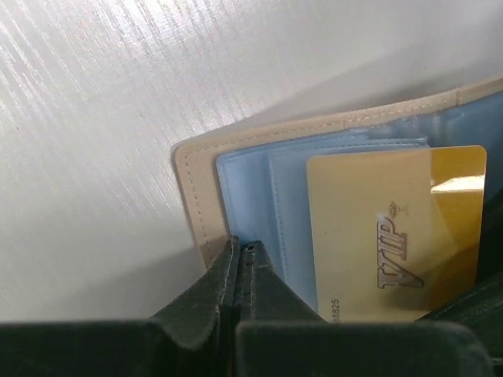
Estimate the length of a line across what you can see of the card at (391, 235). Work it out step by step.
Real size ~ 5.2 cm
Edge pixels: (313, 240), (479, 231)
Size in the image = sqrt((479 - 313)**2 + (240 - 231)**2) = 166 px
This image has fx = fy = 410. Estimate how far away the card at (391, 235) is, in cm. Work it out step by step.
Distance from the camera = focal length * real size / size in the image = 410 * 5.2 / 166 = 12.8 cm
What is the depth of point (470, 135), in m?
0.138
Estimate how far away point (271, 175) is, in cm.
14.1
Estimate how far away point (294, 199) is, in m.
0.141
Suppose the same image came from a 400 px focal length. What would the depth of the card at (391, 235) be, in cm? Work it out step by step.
Distance from the camera = focal length * real size / size in the image = 400 * 5.2 / 166 = 12.5 cm
